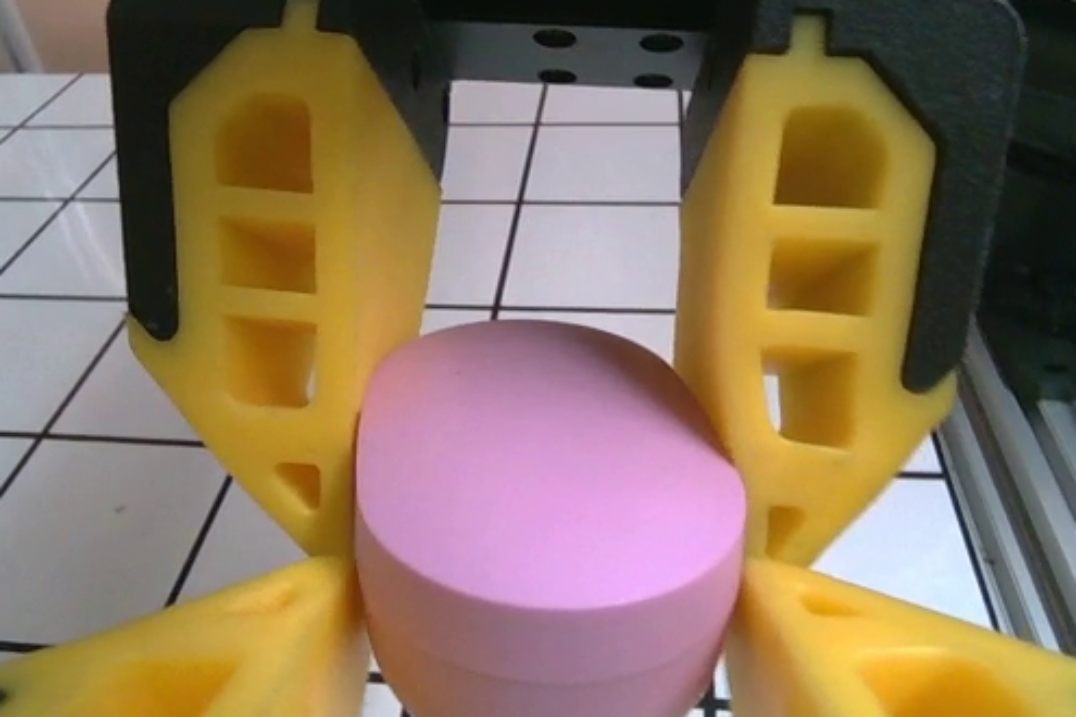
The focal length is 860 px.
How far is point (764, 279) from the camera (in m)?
0.088
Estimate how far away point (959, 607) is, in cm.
30.1
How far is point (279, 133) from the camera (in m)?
0.092
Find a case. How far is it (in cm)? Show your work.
Pixel: (548, 505)
Edges: (355, 545), (742, 545)
Apparent span = 742 - 355 = 387 px
True span: about 3.7 cm
Distance from the camera = focal length * true span / apparent span = 860 * 3.7 / 387 = 8.2 cm
